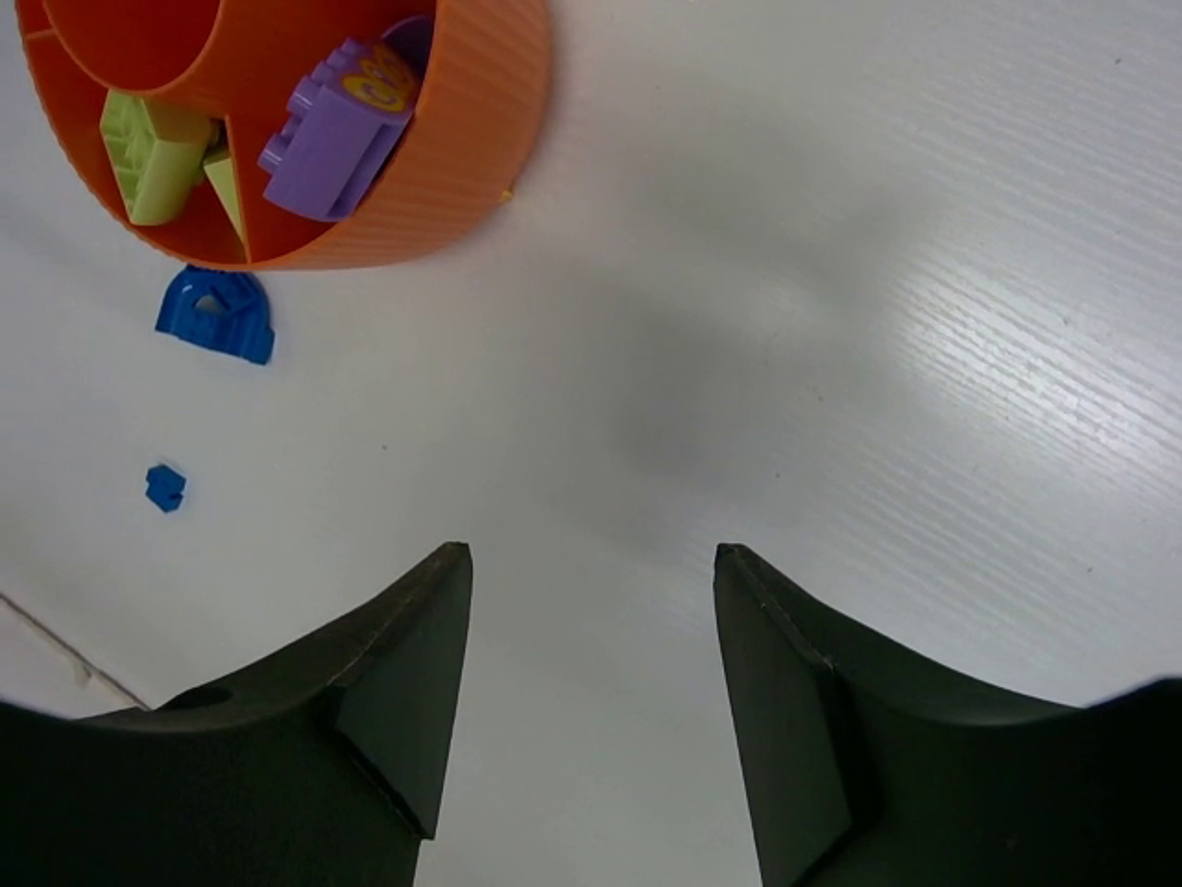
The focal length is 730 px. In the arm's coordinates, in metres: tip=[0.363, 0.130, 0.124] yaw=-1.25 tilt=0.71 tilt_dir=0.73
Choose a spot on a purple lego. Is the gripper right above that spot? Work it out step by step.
Purple lego: at (351, 111)
Spot straight below the gripper: (713, 435)
Gap right in the picture ≈ -0.063 m
Gap up in the picture ≈ 0.094 m
Picture right, in the arm's axes = (cos(yaw), sin(yaw)) = (cos(-1.25), sin(-1.25)) = (0.315, -0.949)
Picture up, in the arm's axes = (-sin(yaw), cos(yaw)) = (0.949, 0.315)
Move = gap right · picture right + gap up · picture up = -0.063 · (0.315, -0.949) + 0.094 · (0.949, 0.315) = (0.069, 0.089) m
Goal = tip + move = (0.363, 0.130) + (0.069, 0.089) = (0.432, 0.219) m
Length of the move = √(0.069² + 0.089²) = 0.113 m
Lined up (within 0.02 m)? 0.113 ≥ 0.02, so no
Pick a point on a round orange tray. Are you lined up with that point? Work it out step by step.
Round orange tray: at (228, 60)
Spot straight below the gripper: (713, 435)
Gap right in the picture ≈ -0.104 m
Gap up in the picture ≈ 0.111 m
Picture right, in the arm's axes = (cos(yaw), sin(yaw)) = (cos(-1.25), sin(-1.25)) = (0.315, -0.949)
Picture up, in the arm's axes = (-sin(yaw), cos(yaw)) = (0.949, 0.315)
Move = gap right · picture right + gap up · picture up = -0.104 · (0.315, -0.949) + 0.111 · (0.949, 0.315) = (0.073, 0.134) m
Goal = tip + move = (0.363, 0.130) + (0.073, 0.134) = (0.436, 0.264) m
Length of the move = √(0.073² + 0.134²) = 0.153 m
Lined up (within 0.02 m)? 0.153 ≥ 0.02, so no
